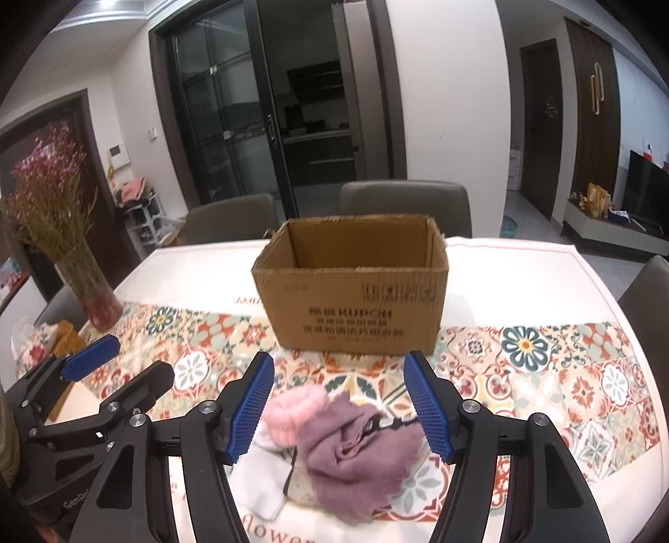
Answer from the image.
What's the camera's distance to the mauve knitted woollen garment located at (360, 451)?
Answer:
I'd say 20.5 centimeters.
How far from the camera would you say the spot at (353, 220) is?
Answer:
The camera is 38.5 centimeters from the spot at (353, 220).
What's the camera's distance to the spot at (229, 301)?
Answer:
Maybe 51.1 centimeters.
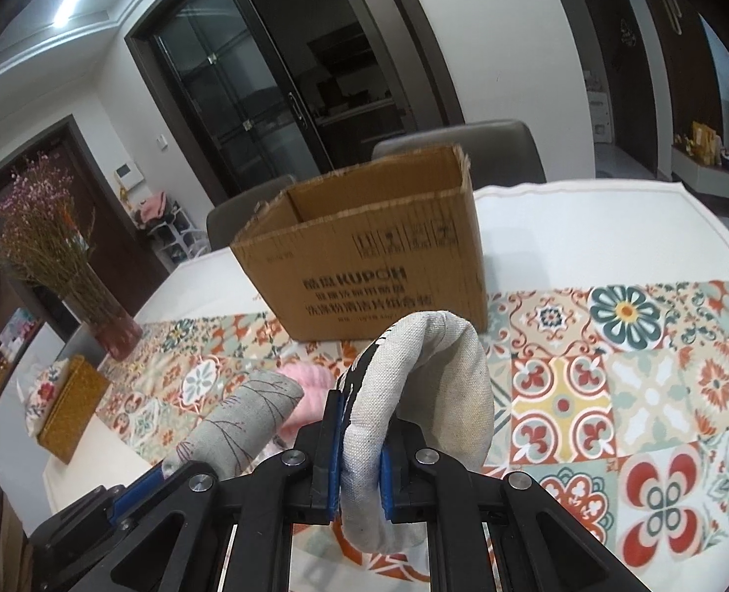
What's the camera's distance to the spot at (311, 478)?
Answer:
I'd say 7.0 centimeters.
How far from the camera would you say the spot at (408, 300) is?
Answer:
The camera is 27.4 centimeters from the spot at (408, 300).
What's the camera's distance to the spot at (387, 438)?
Answer:
Maybe 8.4 centimeters.
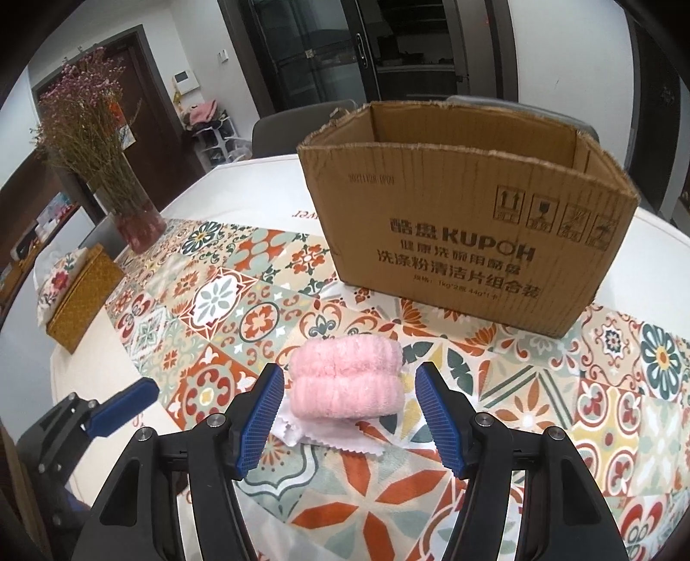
What's the camera's distance to the open cardboard box located at (468, 218)?
Answer:
I'd say 14.7 centimeters.
How far from the camera would you say the spot at (131, 200) is?
Answer:
The camera is 43.2 centimeters from the spot at (131, 200).
What's the camera's distance to the small white cloth located at (321, 436)?
Answer:
Maybe 17.7 centimeters.
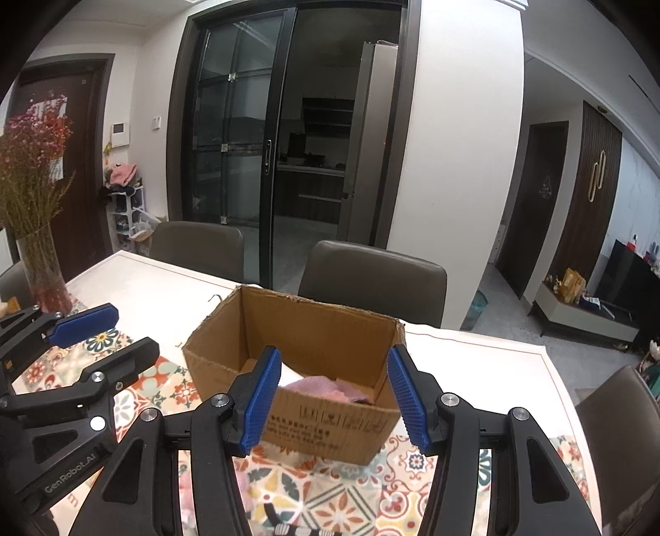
What's the camera's distance to the pink-purple cloth located at (322, 388)?
Answer:
I'd say 32.0 centimeters.
How far from the camera would you say the tabletop located at (165, 297) is?
Answer:
The camera is 53.0 centimeters from the tabletop located at (165, 297).
What's the camera's distance to the spot at (353, 420)?
Answer:
Maybe 21.0 centimeters.
